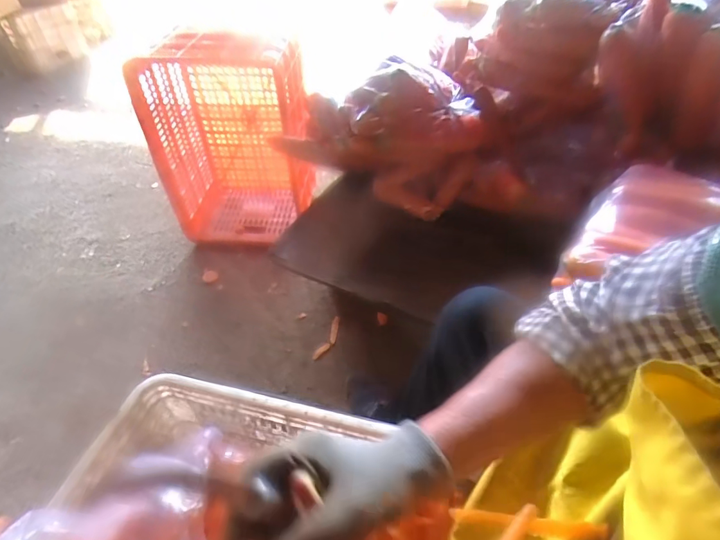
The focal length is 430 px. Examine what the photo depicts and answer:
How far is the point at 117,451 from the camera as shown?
0.56 meters

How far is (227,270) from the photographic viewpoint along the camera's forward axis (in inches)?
44.65

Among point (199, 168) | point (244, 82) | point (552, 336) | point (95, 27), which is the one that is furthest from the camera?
point (95, 27)

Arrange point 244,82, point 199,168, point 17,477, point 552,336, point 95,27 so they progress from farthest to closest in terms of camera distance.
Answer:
point 95,27 → point 199,168 → point 244,82 → point 17,477 → point 552,336

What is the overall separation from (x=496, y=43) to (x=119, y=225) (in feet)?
3.56

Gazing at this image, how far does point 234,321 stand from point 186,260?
0.24 meters

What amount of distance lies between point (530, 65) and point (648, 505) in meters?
0.82

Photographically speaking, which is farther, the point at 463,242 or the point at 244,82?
the point at 244,82

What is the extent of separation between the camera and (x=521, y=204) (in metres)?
0.91

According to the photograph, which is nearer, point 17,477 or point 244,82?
point 17,477

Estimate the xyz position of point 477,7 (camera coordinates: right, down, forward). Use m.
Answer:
(0.561, -1.248, 2.062)

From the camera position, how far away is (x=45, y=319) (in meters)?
1.00

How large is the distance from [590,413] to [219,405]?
48.5 cm

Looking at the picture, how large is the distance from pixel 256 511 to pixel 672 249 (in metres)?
0.31

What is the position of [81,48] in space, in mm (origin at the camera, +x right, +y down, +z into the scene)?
(-1165, -928, 1817)

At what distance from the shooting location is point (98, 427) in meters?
0.85

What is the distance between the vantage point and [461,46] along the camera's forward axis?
3.050 feet

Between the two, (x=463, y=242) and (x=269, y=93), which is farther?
(x=269, y=93)

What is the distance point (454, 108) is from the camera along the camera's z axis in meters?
0.84

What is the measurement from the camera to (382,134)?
0.84m

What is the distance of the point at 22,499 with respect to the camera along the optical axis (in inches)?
29.98

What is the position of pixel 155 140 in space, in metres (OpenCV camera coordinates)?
(-0.477, -0.301, 1.009)

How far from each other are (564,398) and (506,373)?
0.04 meters
